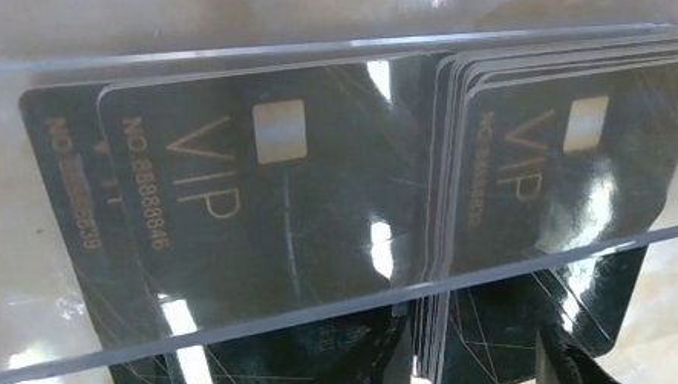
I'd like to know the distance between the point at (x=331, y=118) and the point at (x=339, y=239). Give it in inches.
0.9 inches
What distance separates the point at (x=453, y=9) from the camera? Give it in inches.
4.7 inches
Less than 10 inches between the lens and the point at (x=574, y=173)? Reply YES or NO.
YES
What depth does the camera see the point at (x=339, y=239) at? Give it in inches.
5.0 inches
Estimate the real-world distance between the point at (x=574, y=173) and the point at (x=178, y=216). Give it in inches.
3.0 inches
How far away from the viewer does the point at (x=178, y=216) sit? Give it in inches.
4.8 inches
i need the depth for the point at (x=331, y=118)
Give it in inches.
4.7 inches
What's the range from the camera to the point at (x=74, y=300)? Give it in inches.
5.1 inches
